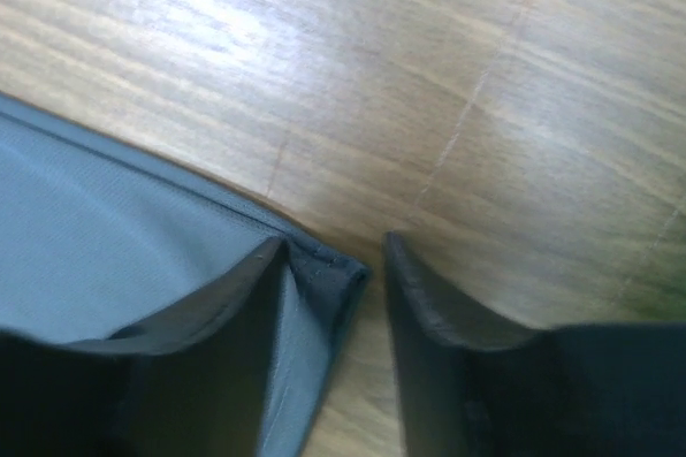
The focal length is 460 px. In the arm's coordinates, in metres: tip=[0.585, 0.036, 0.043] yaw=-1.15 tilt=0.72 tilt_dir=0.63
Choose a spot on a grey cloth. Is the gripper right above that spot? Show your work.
Grey cloth: pixel (99, 233)
Spot straight below the gripper: (337, 238)
Error right in the picture ≈ -0.093 m
Error up in the picture ≈ -0.002 m
Picture right, in the arm's axes = (cos(yaw), sin(yaw)) = (cos(-1.15), sin(-1.15)) = (0.408, -0.913)
Picture up, in the arm's axes = (-sin(yaw), cos(yaw)) = (0.913, 0.408)
Move = error right × picture right + error up × picture up = -0.093 × (0.408, -0.913) + (-0.002) × (0.913, 0.408) = (-0.040, 0.084) m
Target = tip + move = (0.585, 0.036) + (-0.040, 0.084) = (0.545, 0.120) m
Length of the move = √((-0.040)² + 0.084²) = 0.093 m
Lined up (within 0.02 m)? 0.093 ≥ 0.02, so no
